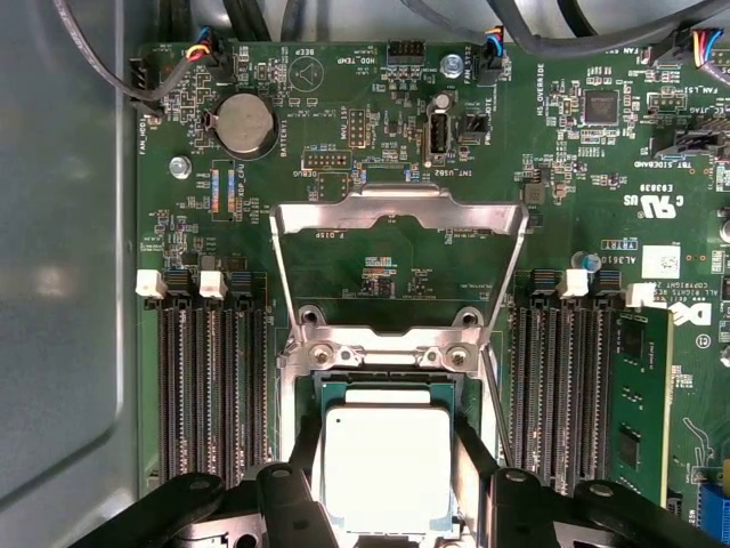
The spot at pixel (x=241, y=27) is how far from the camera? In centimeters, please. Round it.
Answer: 17 cm
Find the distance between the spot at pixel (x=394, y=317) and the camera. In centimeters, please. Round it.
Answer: 16 cm
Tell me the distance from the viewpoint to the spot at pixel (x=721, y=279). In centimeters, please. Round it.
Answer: 16 cm
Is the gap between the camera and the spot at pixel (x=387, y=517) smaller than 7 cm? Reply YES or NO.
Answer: NO
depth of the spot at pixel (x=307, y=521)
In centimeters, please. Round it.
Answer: 8 cm
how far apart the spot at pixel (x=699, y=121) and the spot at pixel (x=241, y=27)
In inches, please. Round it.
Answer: 7 in
